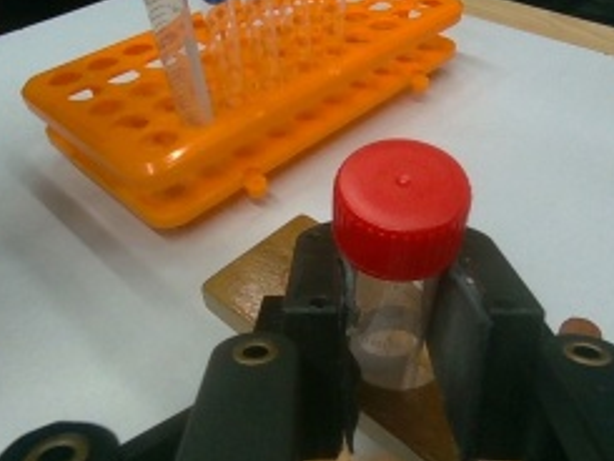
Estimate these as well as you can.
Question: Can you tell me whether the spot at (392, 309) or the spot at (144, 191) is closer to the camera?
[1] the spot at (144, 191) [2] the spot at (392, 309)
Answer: [2] the spot at (392, 309)

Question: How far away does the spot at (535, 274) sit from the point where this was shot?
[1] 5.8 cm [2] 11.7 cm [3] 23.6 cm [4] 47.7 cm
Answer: [3] 23.6 cm

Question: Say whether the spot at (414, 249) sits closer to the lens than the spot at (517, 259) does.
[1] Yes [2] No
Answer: [1] Yes

